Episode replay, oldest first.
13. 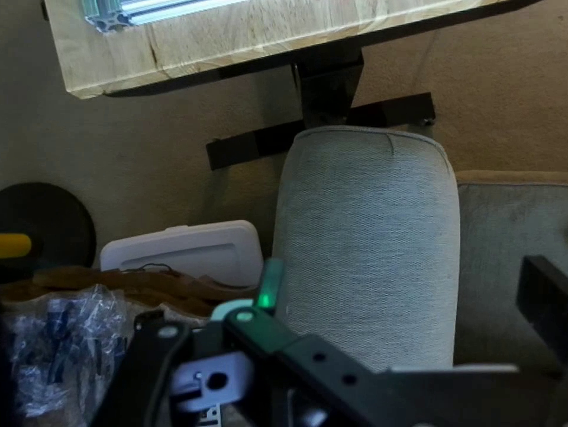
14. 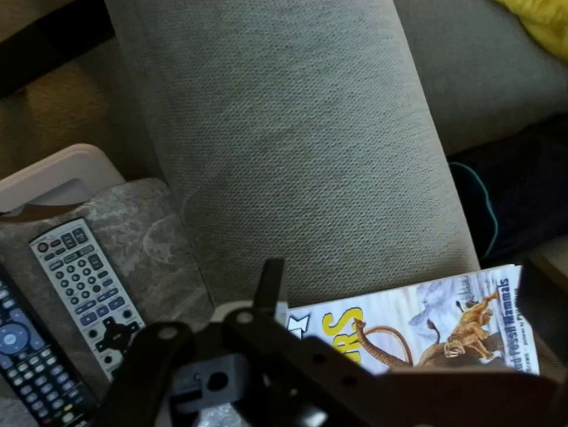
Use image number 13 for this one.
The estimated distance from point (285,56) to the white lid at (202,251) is 0.70 m.
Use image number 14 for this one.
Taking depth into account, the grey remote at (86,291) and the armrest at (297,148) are 0.24 m apart.
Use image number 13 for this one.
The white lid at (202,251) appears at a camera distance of 1.12 m.
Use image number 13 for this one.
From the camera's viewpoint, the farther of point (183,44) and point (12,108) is point (12,108).
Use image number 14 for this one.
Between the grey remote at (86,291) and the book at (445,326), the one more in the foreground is the book.
